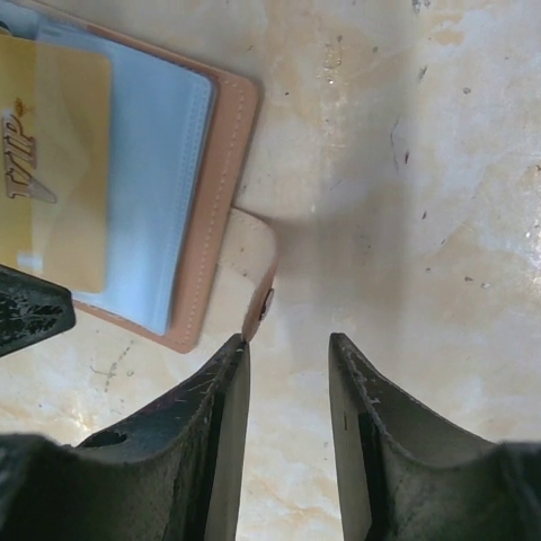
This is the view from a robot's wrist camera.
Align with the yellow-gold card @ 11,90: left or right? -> left
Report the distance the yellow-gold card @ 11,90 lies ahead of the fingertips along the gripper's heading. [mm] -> 58 mm
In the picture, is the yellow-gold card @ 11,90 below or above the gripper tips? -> above
